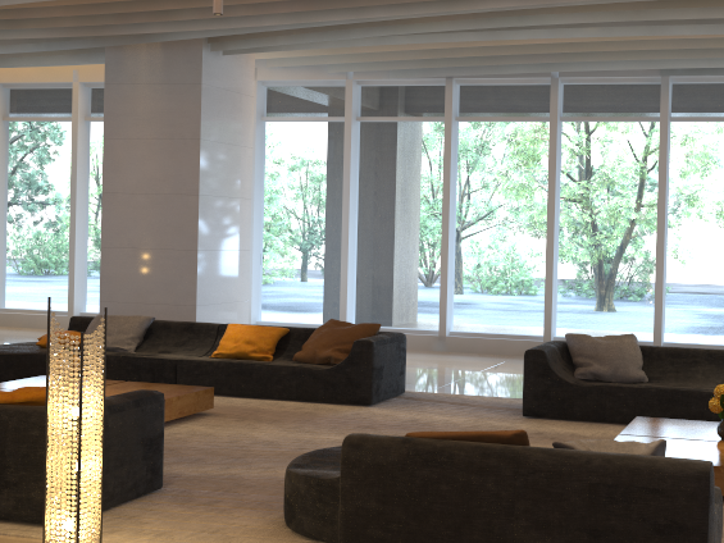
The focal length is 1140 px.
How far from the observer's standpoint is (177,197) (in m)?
13.1

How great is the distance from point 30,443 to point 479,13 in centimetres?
652

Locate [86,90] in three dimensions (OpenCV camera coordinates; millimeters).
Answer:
(-3876, -2580, 16674)

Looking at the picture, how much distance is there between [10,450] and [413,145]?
31.6ft

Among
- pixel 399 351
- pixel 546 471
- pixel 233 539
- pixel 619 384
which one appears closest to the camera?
pixel 546 471

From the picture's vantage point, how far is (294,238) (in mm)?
15570

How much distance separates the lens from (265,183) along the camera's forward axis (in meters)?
15.7

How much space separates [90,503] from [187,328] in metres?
6.09

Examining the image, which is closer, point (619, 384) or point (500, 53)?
point (619, 384)

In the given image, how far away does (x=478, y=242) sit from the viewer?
47.9ft

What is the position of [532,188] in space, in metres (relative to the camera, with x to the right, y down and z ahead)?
(2.16, -1.05, 14.31)

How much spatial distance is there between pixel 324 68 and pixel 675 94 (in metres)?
4.60

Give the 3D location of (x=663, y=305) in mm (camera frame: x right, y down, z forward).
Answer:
(3663, 417, 13555)

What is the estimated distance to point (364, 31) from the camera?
38.2 ft

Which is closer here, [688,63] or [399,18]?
[399,18]

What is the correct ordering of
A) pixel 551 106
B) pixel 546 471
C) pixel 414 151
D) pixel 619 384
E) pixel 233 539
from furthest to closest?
pixel 414 151
pixel 551 106
pixel 619 384
pixel 233 539
pixel 546 471

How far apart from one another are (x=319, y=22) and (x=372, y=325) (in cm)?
303

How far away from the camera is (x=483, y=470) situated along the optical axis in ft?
16.3

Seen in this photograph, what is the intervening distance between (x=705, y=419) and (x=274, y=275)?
316 inches

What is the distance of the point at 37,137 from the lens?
17.0 metres

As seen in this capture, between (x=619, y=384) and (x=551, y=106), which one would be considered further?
(x=551, y=106)

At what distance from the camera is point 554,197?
45.9 ft

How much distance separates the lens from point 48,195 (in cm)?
1699
